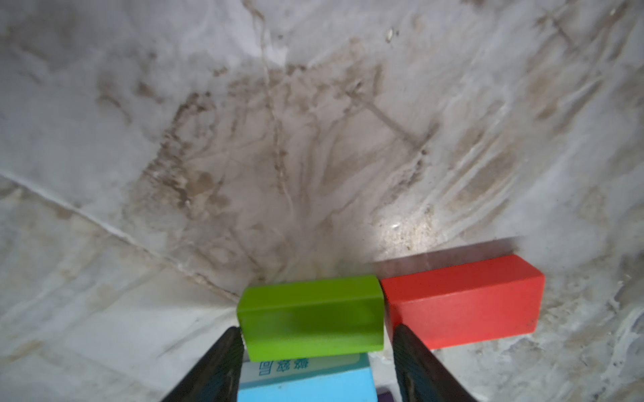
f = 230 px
alignment offset from the tool axis to the white label at 307,367: Left: 0.5cm and down: 2.5cm
EE-frame delta to the blue block at 307,388: Left: 0.5cm, down: 3.2cm and back: 0.2cm
measured depth of the green block at 310,313: 9.1cm
TCP lateral offset to the green block at 310,313: Left: 0.3cm
